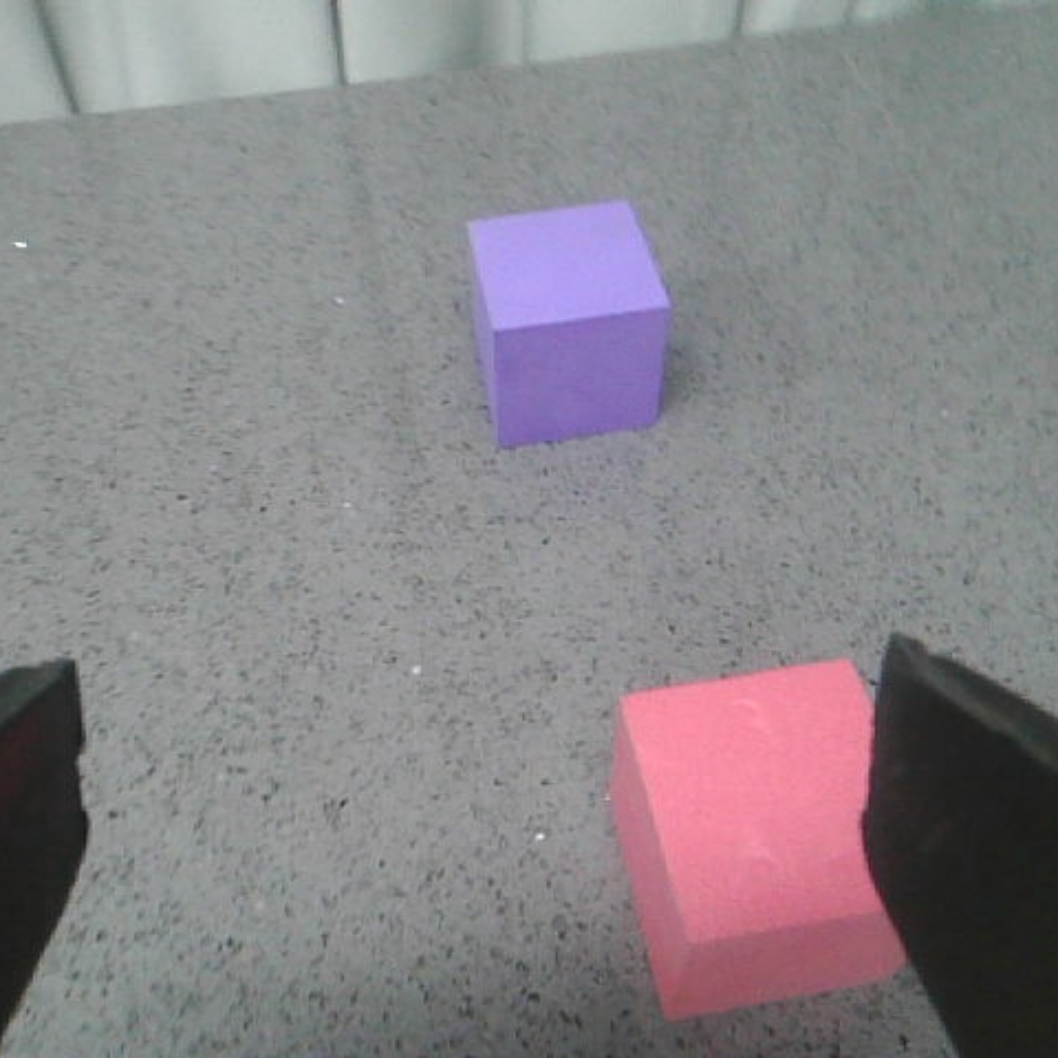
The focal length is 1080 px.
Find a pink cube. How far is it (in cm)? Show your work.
Position in the image: (757, 838)
Endpoints: (729, 678), (782, 1000)
Apparent span = sqrt((782 - 729)^2 + (1000 - 678)^2) = 326 px
Actual span ≈ 8.1 cm
Depth = focal length * actual span / apparent span = 1080 * 8.1 / 326 = 26.8 cm
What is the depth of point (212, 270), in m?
0.482
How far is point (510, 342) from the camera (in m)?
0.365
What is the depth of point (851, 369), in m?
0.420
